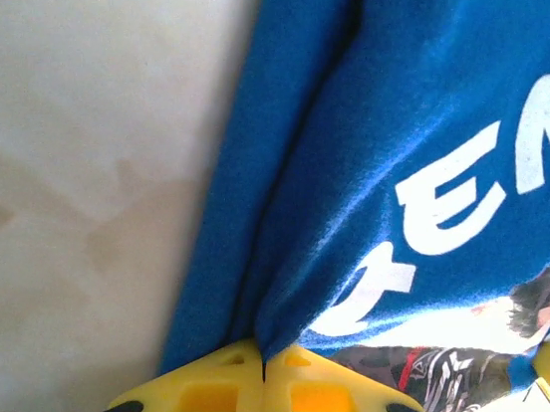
the spot at (262, 409) depth from viewpoint: 6.2 cm.
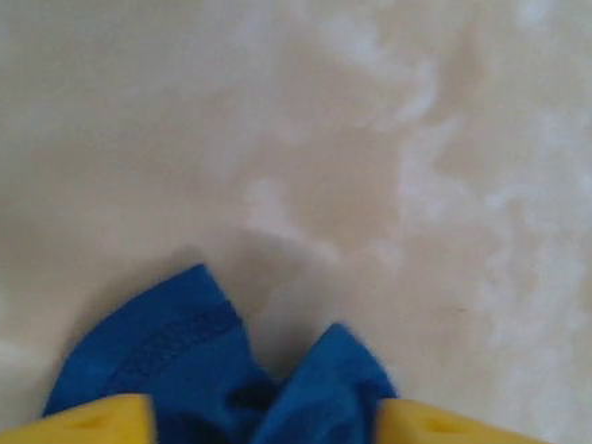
the spot at (111, 172) depth from viewpoint: 12.1 cm.
